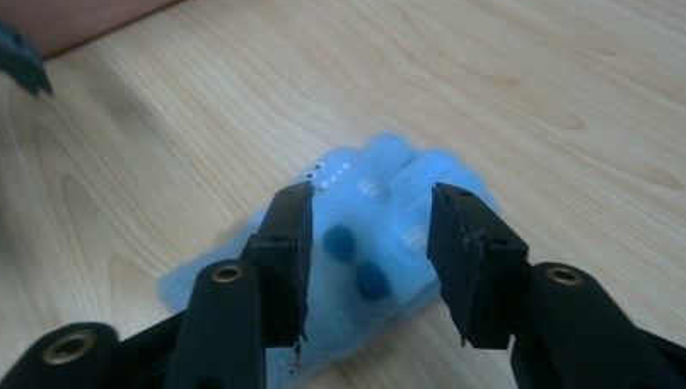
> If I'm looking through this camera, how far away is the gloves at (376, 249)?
14.0 cm
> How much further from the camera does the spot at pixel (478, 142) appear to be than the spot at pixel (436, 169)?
2.6 cm
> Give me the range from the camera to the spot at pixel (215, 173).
18.9 cm
